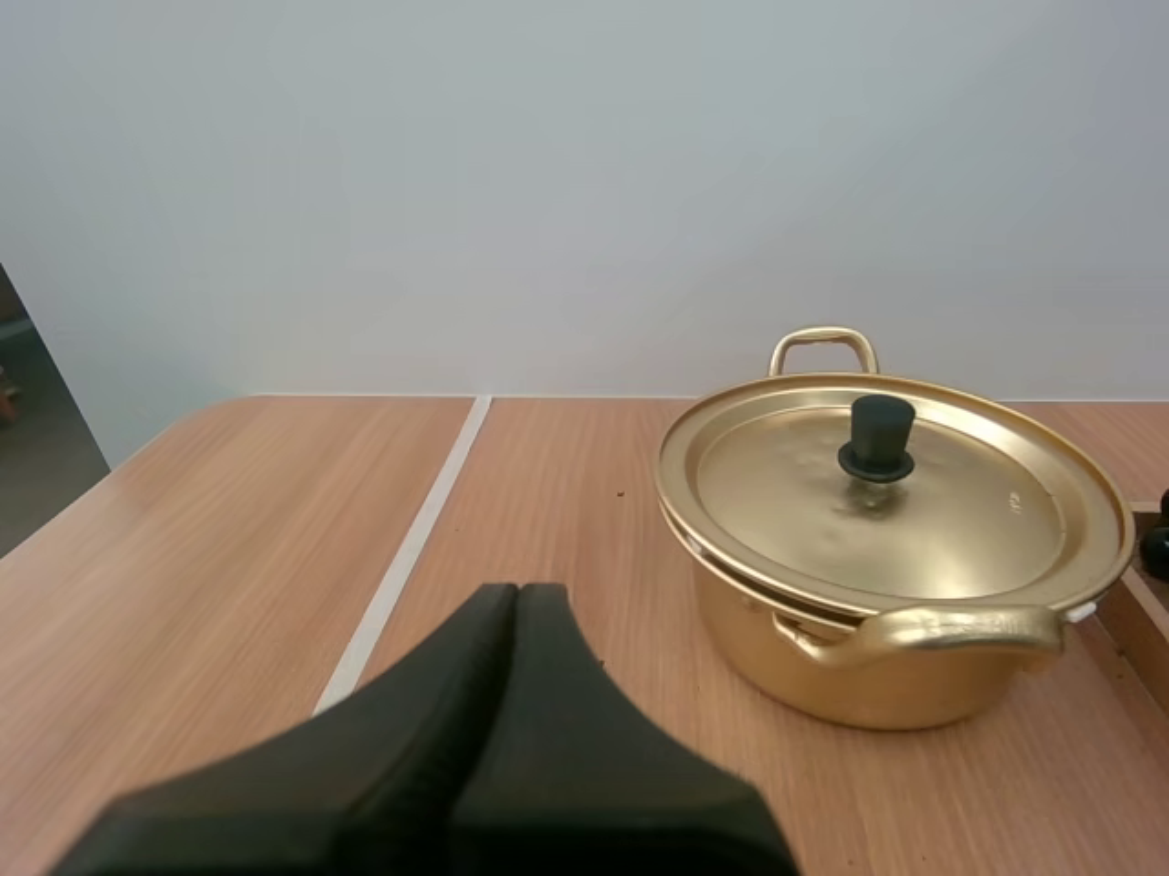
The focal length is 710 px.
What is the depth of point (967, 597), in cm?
21.9
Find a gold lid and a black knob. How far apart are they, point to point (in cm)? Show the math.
Gold lid: pixel (1005, 519), depth ≈ 25.1 cm
Black knob: pixel (874, 457), depth ≈ 26.5 cm
Offset in the image plane ≈ 4.7 cm
Depth offset = 26.5 − 25.1 = 1.4 cm
Straight-line distance = √(offset in the image plane² + depth offset²) = √(4.7² + 1.4²) = 4.9 cm
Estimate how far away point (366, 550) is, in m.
0.364
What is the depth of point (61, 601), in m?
0.340
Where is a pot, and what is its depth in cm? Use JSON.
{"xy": [899, 542], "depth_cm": 24.0}
